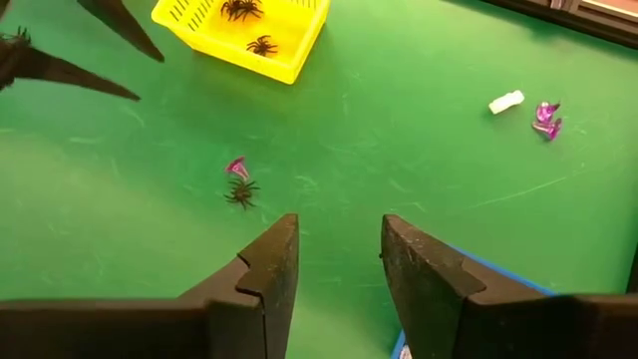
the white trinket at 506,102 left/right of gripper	right
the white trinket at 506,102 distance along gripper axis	22.3 cm
